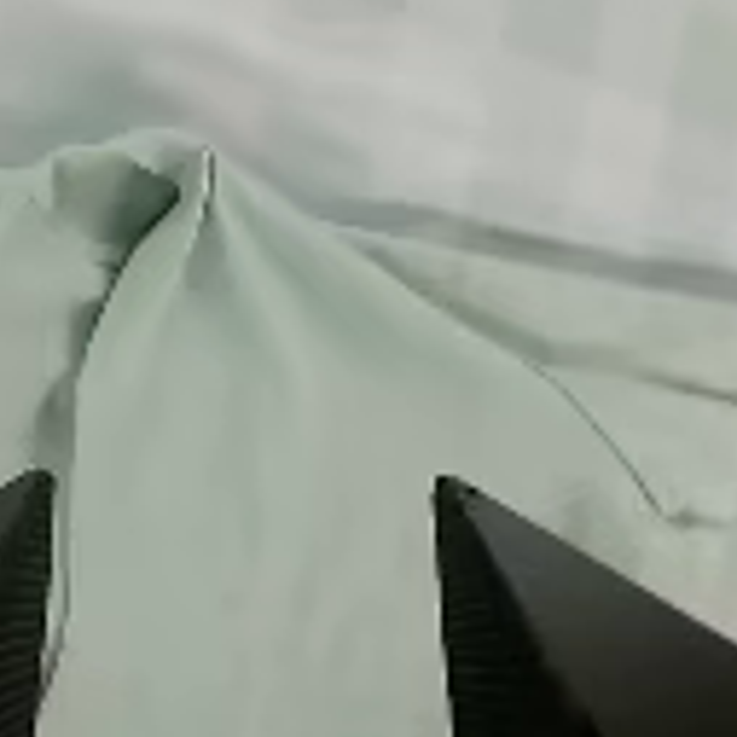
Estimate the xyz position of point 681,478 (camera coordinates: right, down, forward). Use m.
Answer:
(0.104, 0.037, 0.475)

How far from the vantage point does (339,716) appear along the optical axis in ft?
1.317

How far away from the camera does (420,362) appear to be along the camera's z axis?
40.3 cm

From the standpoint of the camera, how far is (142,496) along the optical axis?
1.164ft

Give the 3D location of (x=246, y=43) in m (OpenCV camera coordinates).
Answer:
(-0.031, -0.083, 0.352)

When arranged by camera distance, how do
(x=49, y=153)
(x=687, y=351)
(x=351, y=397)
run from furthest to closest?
(x=687, y=351) > (x=351, y=397) > (x=49, y=153)

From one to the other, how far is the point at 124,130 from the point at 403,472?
5.18 inches

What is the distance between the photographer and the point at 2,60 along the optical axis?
1.028ft

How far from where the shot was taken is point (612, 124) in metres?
0.434

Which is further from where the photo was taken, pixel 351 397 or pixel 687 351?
pixel 687 351

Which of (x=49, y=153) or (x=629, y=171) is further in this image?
(x=629, y=171)

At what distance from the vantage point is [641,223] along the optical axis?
0.449 m

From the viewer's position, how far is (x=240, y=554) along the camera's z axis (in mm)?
375

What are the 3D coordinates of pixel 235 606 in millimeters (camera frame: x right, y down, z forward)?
(-36, 64, 376)

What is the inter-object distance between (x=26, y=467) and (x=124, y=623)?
5.1 cm

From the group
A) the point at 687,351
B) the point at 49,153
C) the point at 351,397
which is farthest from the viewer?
the point at 687,351

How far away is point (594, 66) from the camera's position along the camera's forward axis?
42.6cm

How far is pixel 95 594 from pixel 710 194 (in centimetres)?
24.3

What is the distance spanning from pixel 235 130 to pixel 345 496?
0.353ft

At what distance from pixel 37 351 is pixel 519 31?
0.172 m

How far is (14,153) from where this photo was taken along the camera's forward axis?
0.320m

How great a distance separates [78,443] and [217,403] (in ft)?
0.133

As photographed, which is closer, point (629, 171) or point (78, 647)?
point (78, 647)
